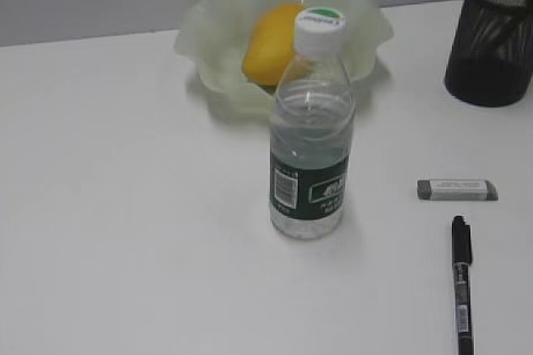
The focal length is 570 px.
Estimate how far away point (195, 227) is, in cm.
46.9
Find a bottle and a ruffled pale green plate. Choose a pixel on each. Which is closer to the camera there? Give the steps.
Bottle: at (315, 102), depth ≈ 36.3 cm
Ruffled pale green plate: at (218, 27), depth ≈ 61.1 cm
Comparison: 36.3 < 61.1
Closer to the camera: bottle
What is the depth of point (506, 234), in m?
0.444
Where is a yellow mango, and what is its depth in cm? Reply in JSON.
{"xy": [269, 53], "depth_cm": 54.9}
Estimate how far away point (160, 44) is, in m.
0.657
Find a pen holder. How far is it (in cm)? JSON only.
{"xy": [501, 33], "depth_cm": 49.4}
